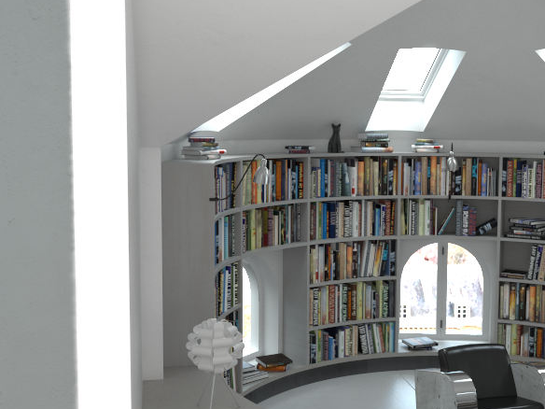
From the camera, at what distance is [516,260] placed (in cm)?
776

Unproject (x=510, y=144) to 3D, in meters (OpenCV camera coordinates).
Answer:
(2.27, -0.57, 7.71)

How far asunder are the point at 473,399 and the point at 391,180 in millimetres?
2689

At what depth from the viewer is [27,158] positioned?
8.46 feet

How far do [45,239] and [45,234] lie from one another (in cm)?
1

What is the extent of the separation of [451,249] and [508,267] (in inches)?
1028

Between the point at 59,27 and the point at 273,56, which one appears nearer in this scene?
the point at 59,27

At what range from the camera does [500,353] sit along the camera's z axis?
5.96 m

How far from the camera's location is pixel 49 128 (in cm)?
258

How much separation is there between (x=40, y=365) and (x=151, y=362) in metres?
2.75

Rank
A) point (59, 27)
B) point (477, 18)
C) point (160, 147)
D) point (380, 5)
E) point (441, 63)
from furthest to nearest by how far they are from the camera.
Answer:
point (441, 63) → point (477, 18) → point (160, 147) → point (380, 5) → point (59, 27)

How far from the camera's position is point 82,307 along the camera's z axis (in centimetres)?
265

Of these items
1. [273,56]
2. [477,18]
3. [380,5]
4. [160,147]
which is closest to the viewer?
[380,5]

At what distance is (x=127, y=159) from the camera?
8.60ft

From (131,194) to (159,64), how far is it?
4.33 feet

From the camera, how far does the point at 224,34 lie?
3891mm

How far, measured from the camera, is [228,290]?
6.38 meters

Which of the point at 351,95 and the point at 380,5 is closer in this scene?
the point at 380,5

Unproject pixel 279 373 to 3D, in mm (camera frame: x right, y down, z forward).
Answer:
(63, 1454, 7134)

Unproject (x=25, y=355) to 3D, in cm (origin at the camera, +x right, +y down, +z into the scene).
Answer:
(-76, 47, 264)

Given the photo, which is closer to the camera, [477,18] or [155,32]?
[155,32]

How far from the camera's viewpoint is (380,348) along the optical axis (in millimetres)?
7731

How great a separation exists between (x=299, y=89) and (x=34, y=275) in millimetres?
4216
